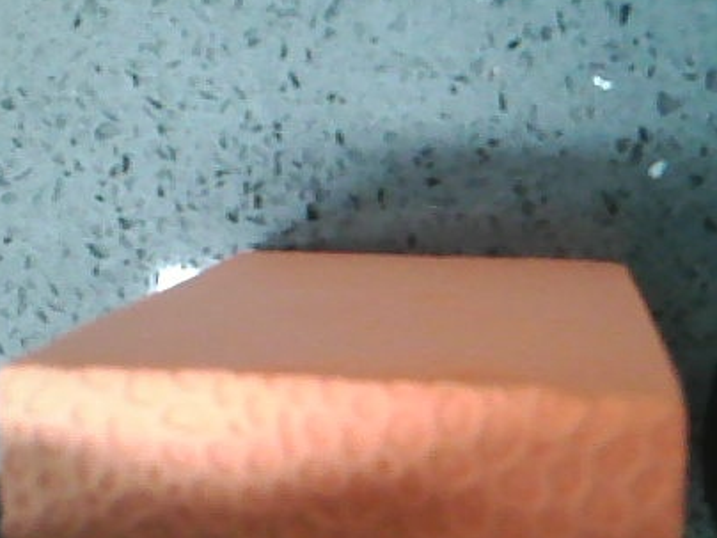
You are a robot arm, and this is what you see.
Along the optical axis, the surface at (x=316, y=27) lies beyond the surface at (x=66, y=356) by 5.0 cm.
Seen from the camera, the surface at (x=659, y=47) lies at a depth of 11.9 cm.
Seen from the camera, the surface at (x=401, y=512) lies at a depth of 7.4 cm.
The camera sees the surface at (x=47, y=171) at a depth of 14.8 cm.
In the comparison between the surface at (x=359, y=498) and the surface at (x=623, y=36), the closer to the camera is the surface at (x=359, y=498).
